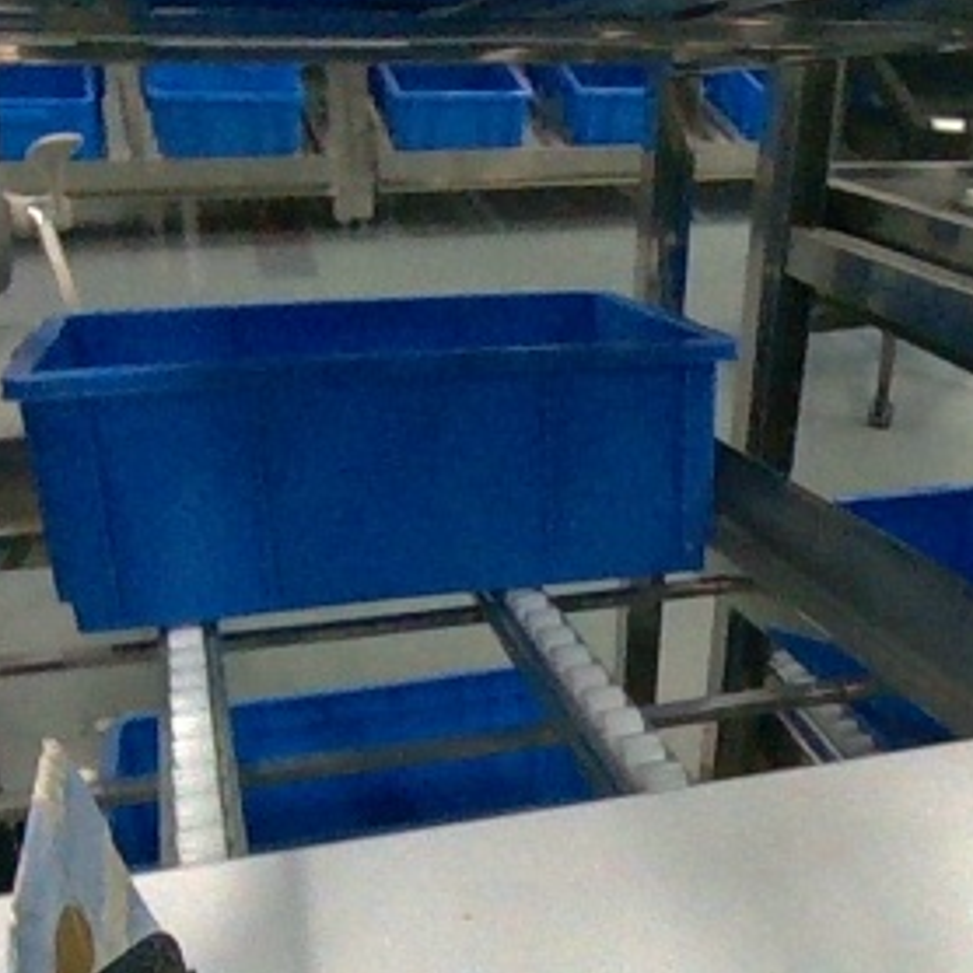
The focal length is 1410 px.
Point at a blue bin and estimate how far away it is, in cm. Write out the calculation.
Position in the image: (285, 456)
Opposite edges: (38, 475), (712, 435)
Size in pixels = sqrt((712 - 38)**2 + (475 - 435)**2) = 675 px
Actual size ~ 43.4 cm
Depth = focal length * actual size / size in pixels = 1410 * 43.4 / 675 = 90.7 cm
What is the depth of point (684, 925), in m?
0.52
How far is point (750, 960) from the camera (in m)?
0.51
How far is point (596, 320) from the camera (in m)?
1.17
